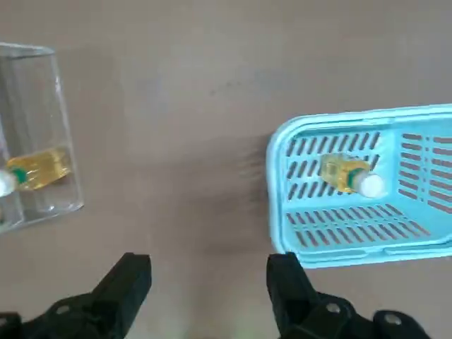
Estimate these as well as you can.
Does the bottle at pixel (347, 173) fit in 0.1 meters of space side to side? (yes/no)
yes
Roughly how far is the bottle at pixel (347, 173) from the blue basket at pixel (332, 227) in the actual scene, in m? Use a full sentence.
From the bottle at pixel (347, 173) to the blue basket at pixel (332, 227) it is 0.109 meters.
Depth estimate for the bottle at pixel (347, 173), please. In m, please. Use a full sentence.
The bottle at pixel (347, 173) sits 0.463 meters from the camera.
